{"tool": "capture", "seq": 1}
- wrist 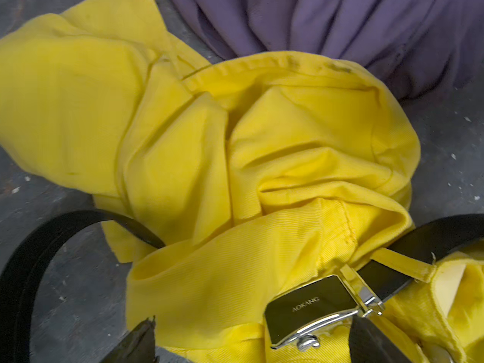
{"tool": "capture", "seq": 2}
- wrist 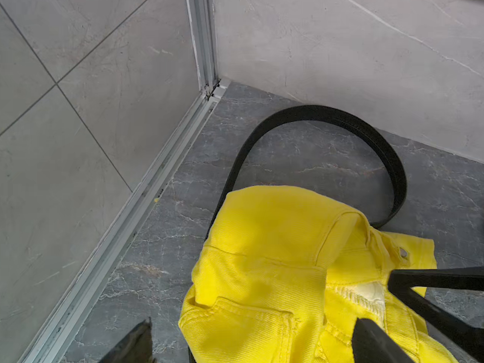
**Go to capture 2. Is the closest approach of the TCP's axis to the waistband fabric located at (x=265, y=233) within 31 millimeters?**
No

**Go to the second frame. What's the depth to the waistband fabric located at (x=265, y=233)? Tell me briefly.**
The distance between the lens and the waistband fabric located at (x=265, y=233) is 277 millimeters.

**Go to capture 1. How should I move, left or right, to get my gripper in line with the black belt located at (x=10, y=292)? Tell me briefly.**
Relative to my fingers, the black belt located at (x=10, y=292) is on my left.

